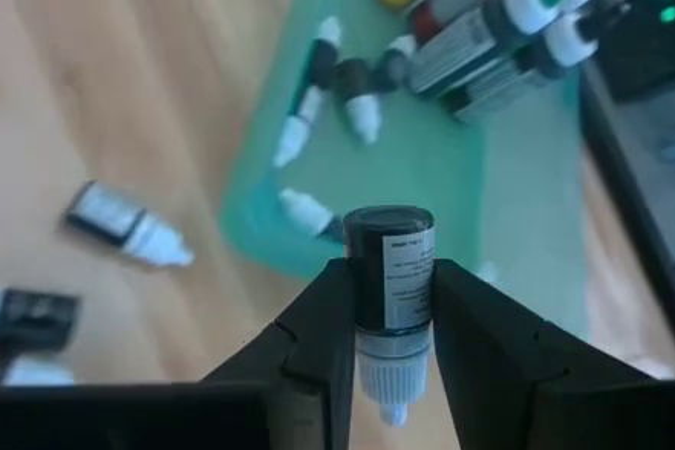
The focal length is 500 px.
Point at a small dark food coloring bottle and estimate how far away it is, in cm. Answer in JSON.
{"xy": [538, 66], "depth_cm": 29.0}
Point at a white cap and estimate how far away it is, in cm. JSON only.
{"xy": [153, 244], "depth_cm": 19.1}
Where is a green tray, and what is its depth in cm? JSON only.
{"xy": [490, 175], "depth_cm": 34.7}
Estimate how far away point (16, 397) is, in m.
0.035
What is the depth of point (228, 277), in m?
0.222
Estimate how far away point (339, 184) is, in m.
0.271
